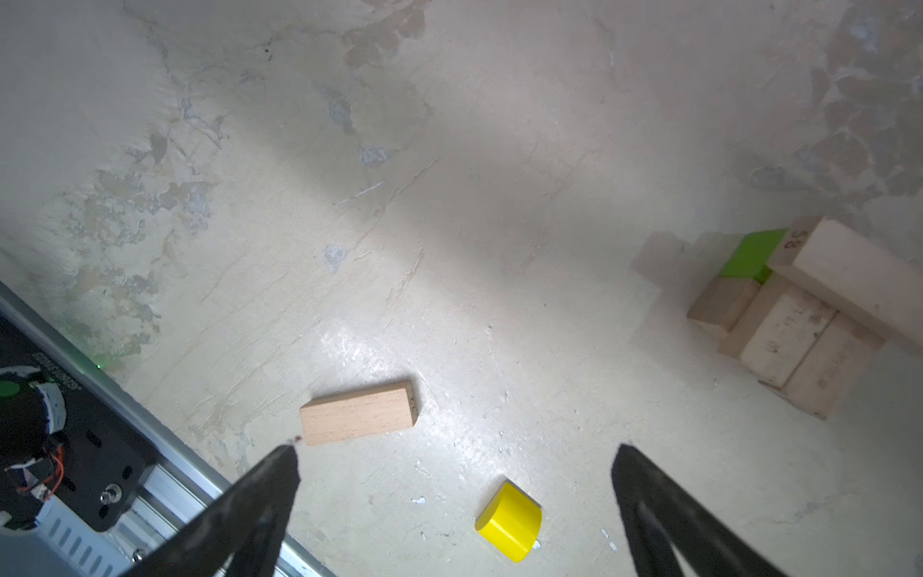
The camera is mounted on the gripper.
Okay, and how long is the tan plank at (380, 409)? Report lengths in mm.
around 78 millimetres

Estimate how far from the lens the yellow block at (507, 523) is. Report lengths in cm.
It's about 20.3 centimetres away.

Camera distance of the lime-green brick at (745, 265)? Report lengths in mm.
Somewhere near 182 millimetres.

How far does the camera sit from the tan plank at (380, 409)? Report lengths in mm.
It's 211 millimetres away.

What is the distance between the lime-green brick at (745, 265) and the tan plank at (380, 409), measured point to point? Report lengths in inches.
Roughly 9.1 inches in a straight line.

